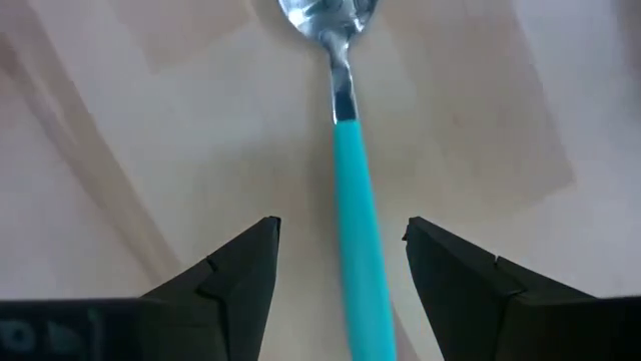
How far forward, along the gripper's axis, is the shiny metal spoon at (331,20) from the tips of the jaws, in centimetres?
4.1 centimetres along the approach axis.
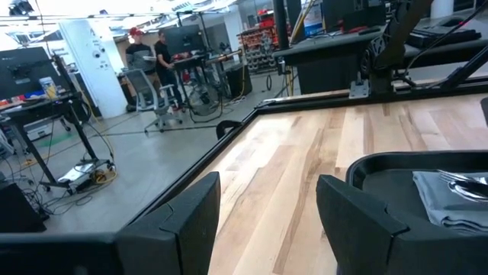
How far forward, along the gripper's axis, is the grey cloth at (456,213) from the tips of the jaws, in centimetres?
13.6 centimetres along the approach axis.
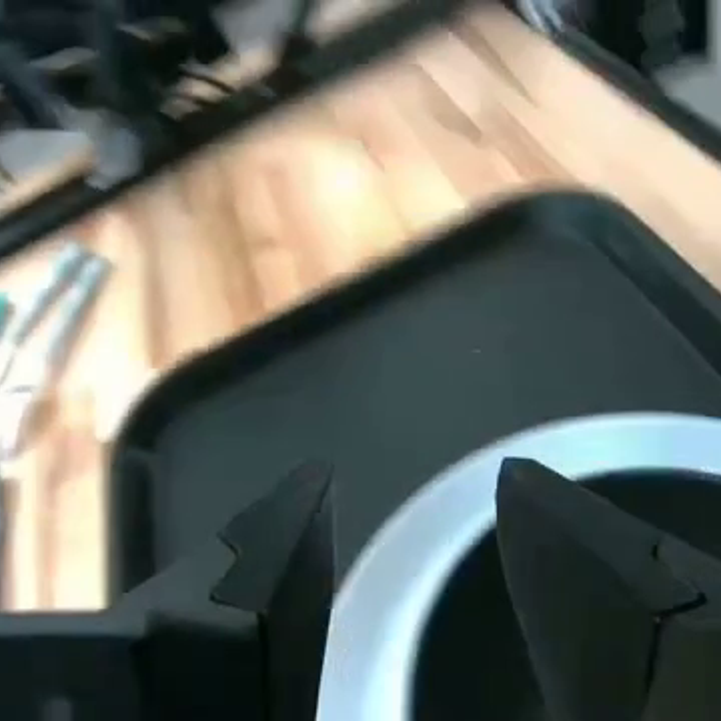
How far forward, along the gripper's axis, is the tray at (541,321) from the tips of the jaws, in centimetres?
30.5 centimetres along the approach axis.
